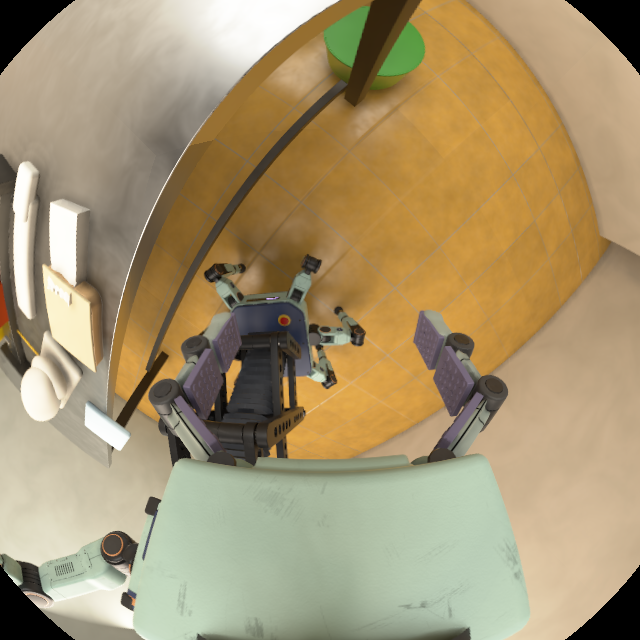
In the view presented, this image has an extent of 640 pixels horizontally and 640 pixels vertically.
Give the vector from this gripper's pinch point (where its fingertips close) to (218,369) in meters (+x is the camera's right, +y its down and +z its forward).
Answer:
(-0.055, 0.021, -0.028)

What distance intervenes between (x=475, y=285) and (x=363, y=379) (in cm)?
87.1

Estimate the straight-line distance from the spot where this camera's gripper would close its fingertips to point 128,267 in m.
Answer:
0.242

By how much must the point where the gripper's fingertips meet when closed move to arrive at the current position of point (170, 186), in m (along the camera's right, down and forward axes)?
(-0.150, -0.133, 0.040)

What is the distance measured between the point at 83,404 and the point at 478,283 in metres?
1.694

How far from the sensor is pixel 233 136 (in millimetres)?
772

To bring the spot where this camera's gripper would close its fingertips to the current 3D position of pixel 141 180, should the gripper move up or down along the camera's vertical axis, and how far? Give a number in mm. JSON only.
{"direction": "up", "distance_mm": 140}

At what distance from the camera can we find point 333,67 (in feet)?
1.876

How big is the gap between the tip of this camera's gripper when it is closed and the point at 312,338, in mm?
836

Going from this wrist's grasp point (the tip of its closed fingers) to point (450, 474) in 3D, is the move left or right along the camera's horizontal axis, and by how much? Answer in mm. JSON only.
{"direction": "right", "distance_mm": 24}

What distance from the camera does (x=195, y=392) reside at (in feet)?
0.289

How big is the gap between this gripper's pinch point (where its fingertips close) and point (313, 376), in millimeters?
995

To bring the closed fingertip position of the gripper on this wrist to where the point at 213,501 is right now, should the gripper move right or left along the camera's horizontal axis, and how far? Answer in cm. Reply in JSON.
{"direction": "left", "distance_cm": 2.6}

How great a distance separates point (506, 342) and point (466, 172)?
1.148 m

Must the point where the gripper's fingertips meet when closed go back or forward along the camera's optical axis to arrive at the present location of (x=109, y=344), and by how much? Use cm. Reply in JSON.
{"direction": "forward", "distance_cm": 13.3}

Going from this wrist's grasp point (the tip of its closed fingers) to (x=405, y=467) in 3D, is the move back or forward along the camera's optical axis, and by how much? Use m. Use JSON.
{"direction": "back", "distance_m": 0.095}

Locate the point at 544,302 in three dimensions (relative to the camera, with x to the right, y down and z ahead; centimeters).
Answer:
(153.1, -11.9, 115.3)

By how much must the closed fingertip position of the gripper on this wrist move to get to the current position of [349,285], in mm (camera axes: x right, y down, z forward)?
(136, -168, 1002)

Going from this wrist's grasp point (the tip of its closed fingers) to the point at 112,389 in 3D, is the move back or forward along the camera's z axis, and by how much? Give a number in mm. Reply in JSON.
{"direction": "forward", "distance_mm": 231}

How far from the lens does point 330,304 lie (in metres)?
1.197
